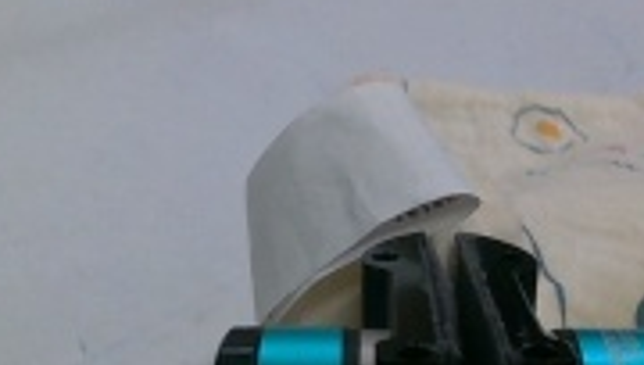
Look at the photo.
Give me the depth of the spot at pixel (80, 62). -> Estimated at 28.6 centimetres.
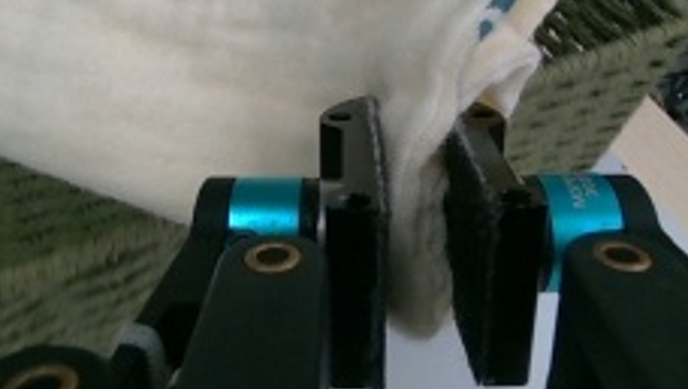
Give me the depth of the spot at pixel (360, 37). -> Estimated at 12.0 centimetres.
